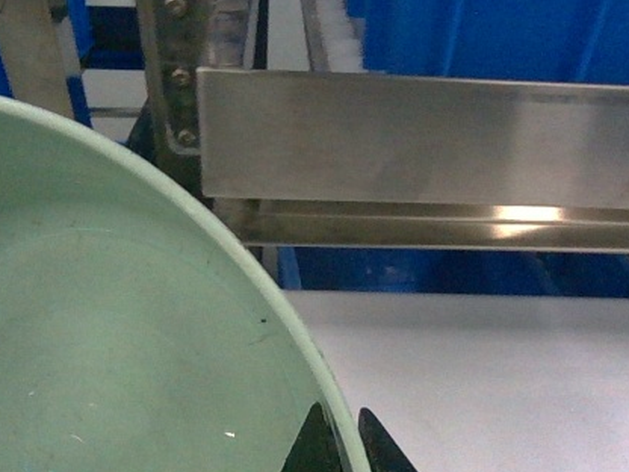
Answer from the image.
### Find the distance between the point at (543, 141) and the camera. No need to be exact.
It's 32 centimetres away.

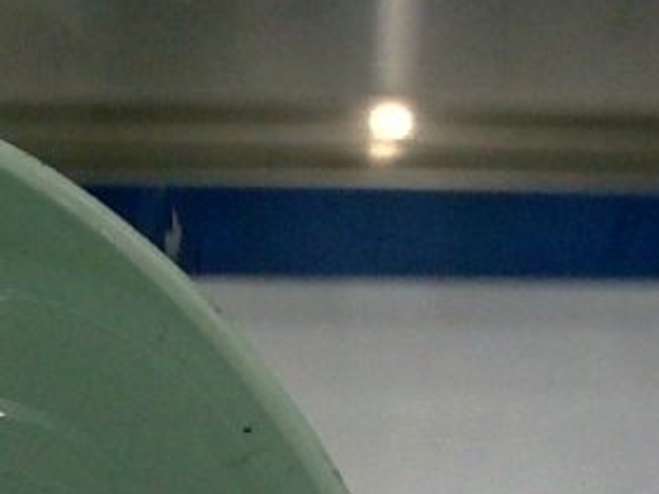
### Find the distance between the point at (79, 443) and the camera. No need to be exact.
It's 11 centimetres away.

